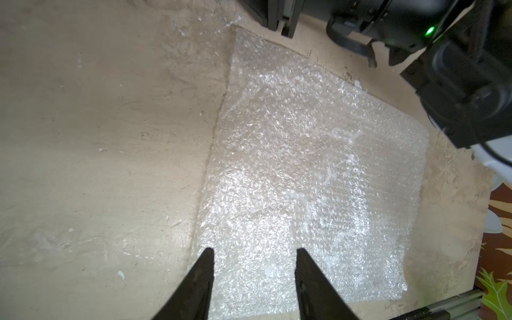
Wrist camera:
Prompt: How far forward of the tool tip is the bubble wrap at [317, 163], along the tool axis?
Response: approx. 15.8 centimeters

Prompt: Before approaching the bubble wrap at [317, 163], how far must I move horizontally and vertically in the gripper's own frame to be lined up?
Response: right by 8.7 centimeters / down by 3.2 centimeters

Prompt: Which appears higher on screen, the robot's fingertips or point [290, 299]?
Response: the robot's fingertips

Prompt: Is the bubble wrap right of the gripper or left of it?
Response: right

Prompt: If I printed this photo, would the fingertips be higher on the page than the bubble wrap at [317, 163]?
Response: no

